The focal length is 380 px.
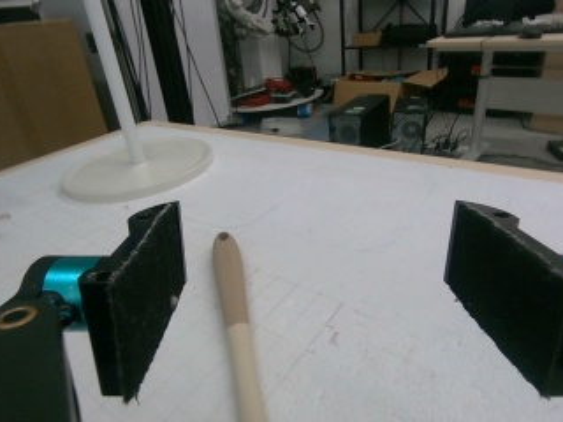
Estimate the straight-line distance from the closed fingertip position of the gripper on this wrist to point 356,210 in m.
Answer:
0.276

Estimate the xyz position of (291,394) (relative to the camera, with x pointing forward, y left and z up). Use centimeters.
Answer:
(20.9, -0.5, -10.1)

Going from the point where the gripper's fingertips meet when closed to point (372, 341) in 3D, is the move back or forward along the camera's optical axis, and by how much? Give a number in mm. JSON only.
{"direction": "forward", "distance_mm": 123}

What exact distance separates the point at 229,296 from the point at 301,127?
247.8 centimetres

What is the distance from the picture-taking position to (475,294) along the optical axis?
0.291 ft

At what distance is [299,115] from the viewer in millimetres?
2879

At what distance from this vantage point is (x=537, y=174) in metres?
0.405

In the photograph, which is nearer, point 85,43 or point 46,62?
point 46,62

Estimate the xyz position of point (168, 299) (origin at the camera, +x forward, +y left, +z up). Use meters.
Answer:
(0.088, 0.026, -0.021)

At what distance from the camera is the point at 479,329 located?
235mm

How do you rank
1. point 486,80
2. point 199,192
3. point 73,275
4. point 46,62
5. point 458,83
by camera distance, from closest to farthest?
point 73,275, point 199,192, point 46,62, point 486,80, point 458,83

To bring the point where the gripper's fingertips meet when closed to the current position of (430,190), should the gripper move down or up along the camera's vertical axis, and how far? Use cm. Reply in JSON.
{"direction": "up", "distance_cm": 2.7}

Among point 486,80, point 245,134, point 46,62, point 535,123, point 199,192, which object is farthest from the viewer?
point 535,123

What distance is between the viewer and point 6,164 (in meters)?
1.501

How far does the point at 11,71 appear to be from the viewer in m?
1.442

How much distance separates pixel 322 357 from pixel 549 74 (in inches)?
86.50

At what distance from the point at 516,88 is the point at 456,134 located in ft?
1.659

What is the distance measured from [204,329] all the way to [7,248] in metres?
0.267

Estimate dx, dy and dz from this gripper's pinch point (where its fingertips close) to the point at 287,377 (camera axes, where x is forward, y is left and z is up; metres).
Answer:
(0.107, 0.004, -0.089)

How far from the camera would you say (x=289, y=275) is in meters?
0.301

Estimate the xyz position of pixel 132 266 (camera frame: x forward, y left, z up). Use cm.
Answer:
(7.2, 2.8, -1.1)

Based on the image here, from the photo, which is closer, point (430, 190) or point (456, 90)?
point (430, 190)

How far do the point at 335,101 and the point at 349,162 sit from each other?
2369 mm

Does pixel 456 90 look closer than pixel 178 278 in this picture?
No

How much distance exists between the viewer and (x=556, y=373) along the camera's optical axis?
67 mm

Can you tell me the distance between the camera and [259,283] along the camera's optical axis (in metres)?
0.296

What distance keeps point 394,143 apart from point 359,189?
56.85 inches
